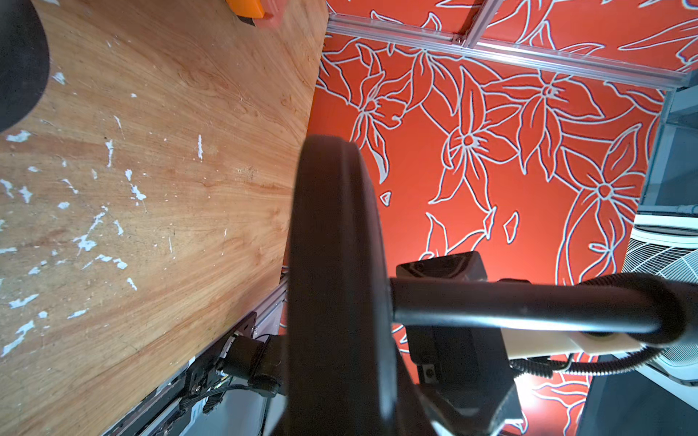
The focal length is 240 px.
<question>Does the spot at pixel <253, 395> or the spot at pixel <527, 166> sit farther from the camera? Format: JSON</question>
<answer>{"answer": "spot at pixel <527, 166>"}</answer>
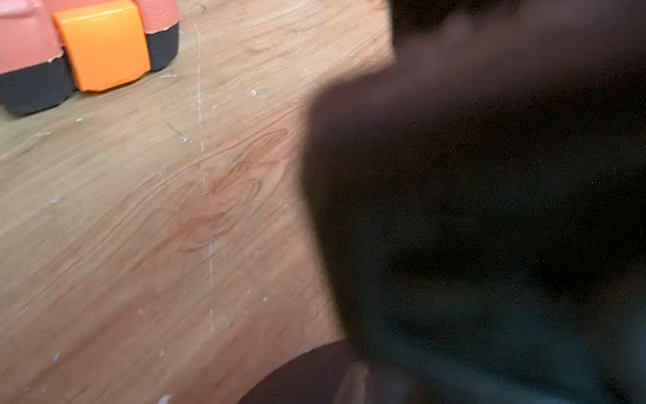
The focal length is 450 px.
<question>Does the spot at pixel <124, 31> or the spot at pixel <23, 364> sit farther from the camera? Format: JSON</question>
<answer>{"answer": "spot at pixel <124, 31>"}</answer>
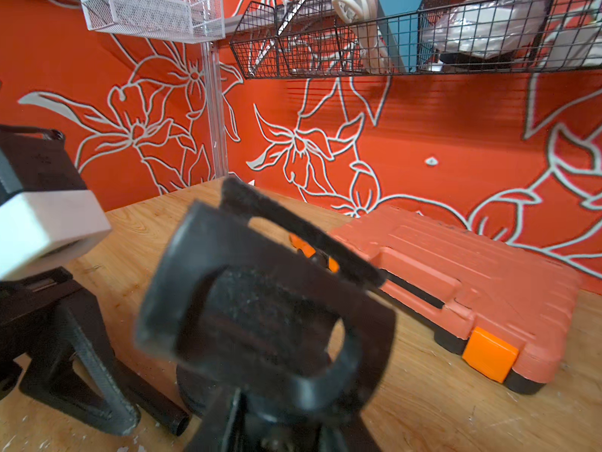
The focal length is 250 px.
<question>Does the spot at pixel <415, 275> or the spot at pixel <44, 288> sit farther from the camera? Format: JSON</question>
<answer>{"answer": "spot at pixel <415, 275>"}</answer>
